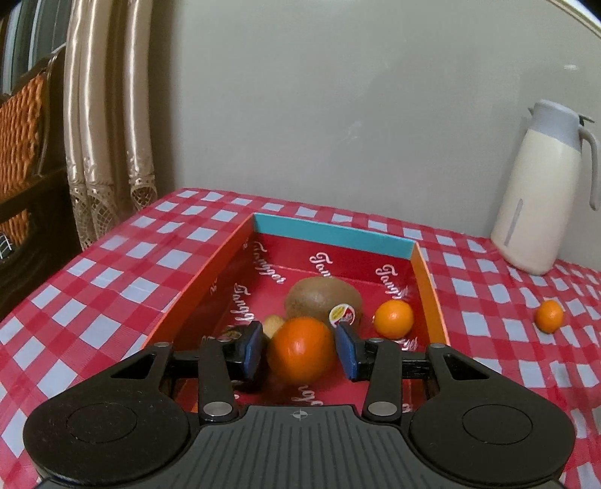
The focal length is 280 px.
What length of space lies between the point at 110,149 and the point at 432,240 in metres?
0.61

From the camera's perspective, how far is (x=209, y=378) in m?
0.07

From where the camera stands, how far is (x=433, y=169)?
43.1cm

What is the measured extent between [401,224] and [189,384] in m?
0.39

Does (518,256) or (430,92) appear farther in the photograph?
(430,92)

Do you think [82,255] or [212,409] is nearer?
[212,409]

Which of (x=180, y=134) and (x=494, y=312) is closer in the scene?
(x=494, y=312)

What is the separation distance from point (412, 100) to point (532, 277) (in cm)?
34.3

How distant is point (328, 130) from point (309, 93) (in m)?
0.08

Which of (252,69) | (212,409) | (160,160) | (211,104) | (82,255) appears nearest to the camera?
(212,409)

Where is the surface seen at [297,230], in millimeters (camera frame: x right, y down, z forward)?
(-2, -30, 278)

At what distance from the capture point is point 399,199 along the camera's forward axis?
0.47m

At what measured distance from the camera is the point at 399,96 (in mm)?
386

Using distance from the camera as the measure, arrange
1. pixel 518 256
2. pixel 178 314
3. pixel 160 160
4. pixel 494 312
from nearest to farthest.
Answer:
pixel 178 314, pixel 494 312, pixel 518 256, pixel 160 160

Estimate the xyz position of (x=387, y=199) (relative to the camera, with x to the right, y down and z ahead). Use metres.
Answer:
(0.157, -0.109, 0.481)

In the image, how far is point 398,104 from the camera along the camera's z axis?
0.39 metres

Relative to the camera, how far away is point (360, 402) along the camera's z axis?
0.565 ft

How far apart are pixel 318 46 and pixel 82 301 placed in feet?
1.64

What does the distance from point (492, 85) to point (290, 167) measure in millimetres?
407

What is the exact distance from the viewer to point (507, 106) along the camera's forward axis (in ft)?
1.09

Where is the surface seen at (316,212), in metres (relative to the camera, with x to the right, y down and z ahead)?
(0.025, -0.074, 0.439)

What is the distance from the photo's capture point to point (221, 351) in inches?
3.61

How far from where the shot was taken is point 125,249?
12.17 inches
